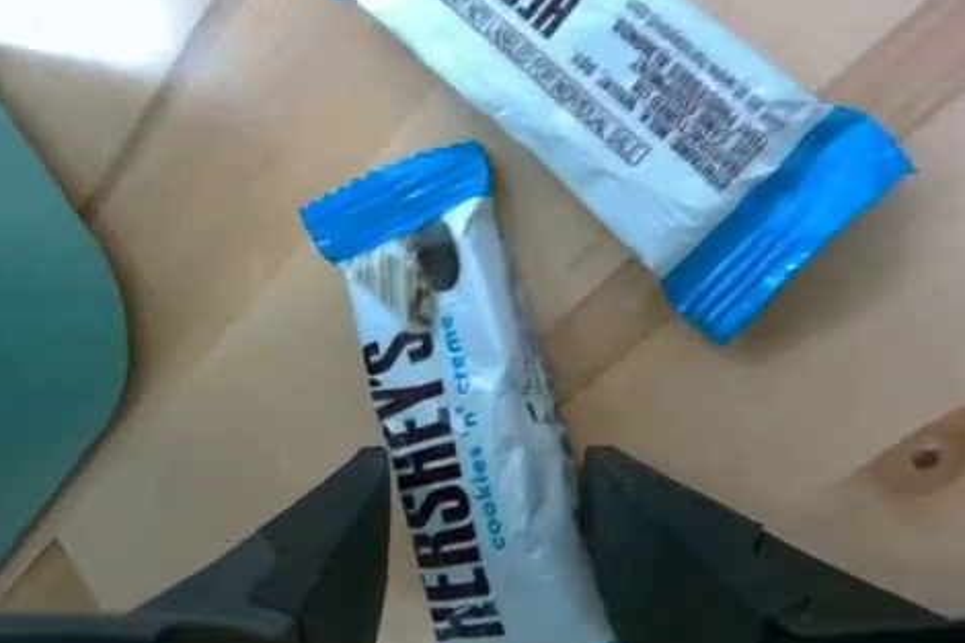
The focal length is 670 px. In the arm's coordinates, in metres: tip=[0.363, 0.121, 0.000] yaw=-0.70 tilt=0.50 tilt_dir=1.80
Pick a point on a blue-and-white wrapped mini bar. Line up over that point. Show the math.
Blue-and-white wrapped mini bar: at (465, 403)
Where the gripper would land: (490, 475)
Gap right in the picture ~ -0.003 m
Gap up in the picture ~ 0.012 m
Picture right, in the arm's axes = (cos(yaw), sin(yaw)) = (cos(-0.70), sin(-0.70)) = (0.765, -0.644)
Picture up, in the arm's axes = (-sin(yaw), cos(yaw)) = (0.644, 0.765)
Move = gap right * picture right + gap up * picture up = -0.003 * (0.765, -0.644) + 0.012 * (0.644, 0.765) = (0.005, 0.011) m
Goal = tip + move = (0.363, 0.121) + (0.005, 0.011) = (0.368, 0.132) m
Distance to move = sqrt(0.005**2 + 0.011**2) = 0.012 m
Lined up to begin with (within 0.02 m)? 0.012 < 0.02, so yes
